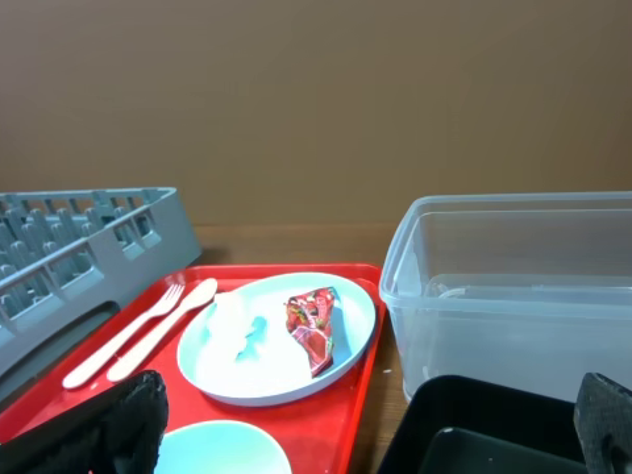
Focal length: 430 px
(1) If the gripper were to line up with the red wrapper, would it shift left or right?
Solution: Left.
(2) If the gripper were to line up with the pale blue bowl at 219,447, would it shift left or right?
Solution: Left.
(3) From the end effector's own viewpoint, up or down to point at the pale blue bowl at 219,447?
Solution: Down.
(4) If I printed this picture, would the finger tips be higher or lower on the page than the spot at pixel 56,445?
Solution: Higher.
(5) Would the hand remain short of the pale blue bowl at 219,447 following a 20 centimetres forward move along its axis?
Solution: No.
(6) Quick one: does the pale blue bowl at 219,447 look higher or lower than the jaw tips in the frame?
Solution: Lower.
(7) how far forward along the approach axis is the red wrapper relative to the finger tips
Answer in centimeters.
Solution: 29.8 centimetres.
